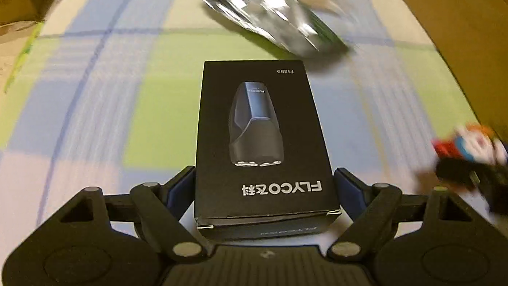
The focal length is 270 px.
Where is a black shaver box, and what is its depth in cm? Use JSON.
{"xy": [259, 144], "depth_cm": 13.8}
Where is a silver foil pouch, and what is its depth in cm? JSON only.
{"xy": [270, 17], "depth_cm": 27.4}
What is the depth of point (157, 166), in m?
0.19
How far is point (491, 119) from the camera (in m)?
0.23
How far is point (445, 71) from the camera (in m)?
0.30
